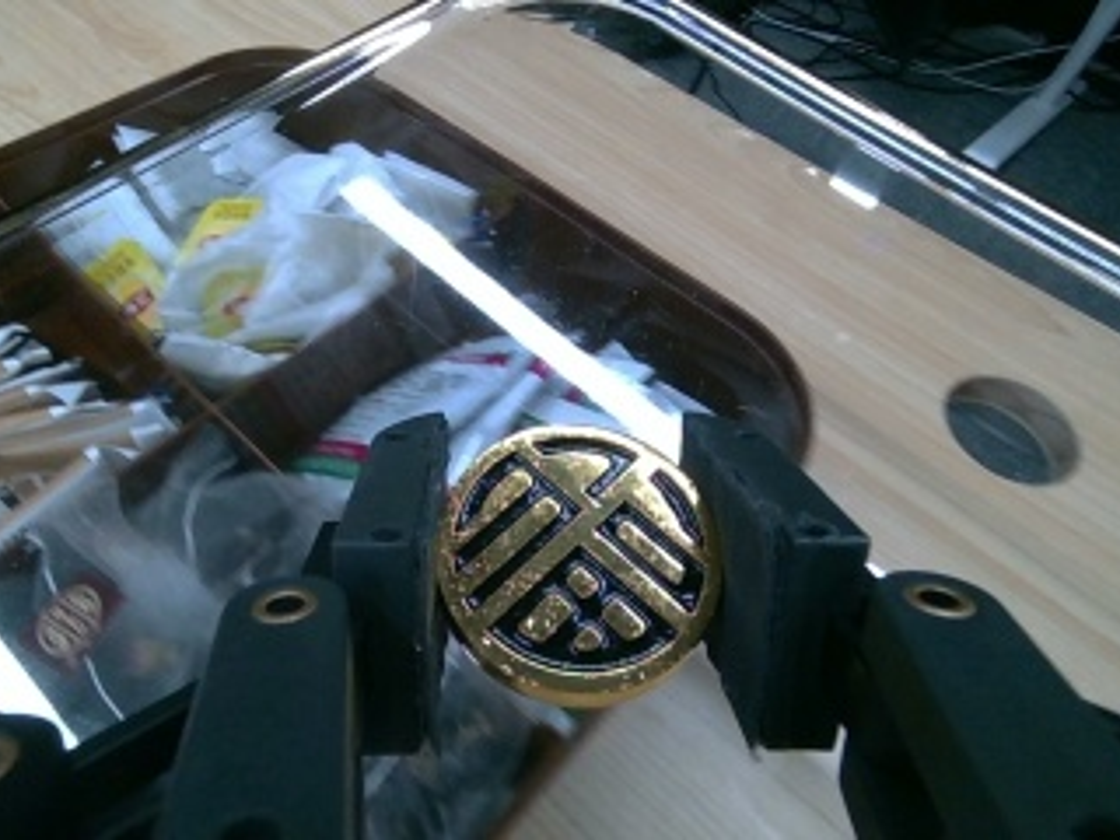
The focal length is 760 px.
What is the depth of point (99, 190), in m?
0.260
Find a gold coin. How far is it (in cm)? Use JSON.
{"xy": [575, 558], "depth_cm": 8.9}
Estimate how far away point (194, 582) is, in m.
0.174
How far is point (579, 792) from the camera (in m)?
0.206
